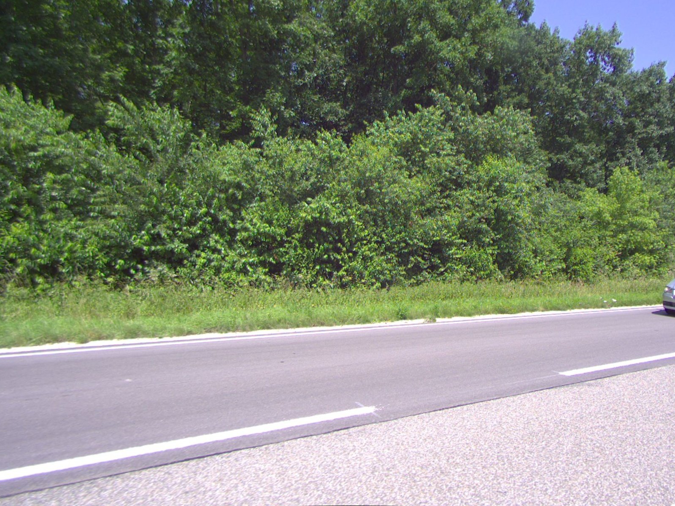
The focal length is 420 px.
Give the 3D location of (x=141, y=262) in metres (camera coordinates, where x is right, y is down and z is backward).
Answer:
(-5.34, 0.26, -11.55)

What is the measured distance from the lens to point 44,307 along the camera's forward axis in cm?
890

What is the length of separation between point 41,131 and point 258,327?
7.81m

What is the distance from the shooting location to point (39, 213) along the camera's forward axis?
1055cm

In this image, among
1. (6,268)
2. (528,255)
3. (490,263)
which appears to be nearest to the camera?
(6,268)

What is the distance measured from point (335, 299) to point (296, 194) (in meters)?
4.63

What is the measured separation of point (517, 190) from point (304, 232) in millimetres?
9555

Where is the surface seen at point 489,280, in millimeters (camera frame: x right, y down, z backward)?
(5341, 914, -14344)

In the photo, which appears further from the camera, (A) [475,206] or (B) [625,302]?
(A) [475,206]

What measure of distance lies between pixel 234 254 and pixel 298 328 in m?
4.74

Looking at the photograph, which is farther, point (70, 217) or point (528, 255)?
point (528, 255)

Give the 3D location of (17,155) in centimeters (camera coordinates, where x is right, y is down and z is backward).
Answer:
(-738, -216, -994)

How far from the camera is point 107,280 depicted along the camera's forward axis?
35.1ft

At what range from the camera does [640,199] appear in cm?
2151

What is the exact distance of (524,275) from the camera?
56.6 feet

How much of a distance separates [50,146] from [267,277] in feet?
20.1

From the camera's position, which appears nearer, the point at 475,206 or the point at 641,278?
the point at 475,206

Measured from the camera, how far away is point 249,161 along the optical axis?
12997 mm

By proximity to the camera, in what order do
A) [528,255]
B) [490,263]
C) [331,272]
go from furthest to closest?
[528,255]
[490,263]
[331,272]

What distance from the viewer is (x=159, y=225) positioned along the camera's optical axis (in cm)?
1105

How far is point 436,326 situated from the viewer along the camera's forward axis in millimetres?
8601

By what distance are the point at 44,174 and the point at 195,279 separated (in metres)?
4.33

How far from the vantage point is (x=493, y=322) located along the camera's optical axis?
9.28 meters
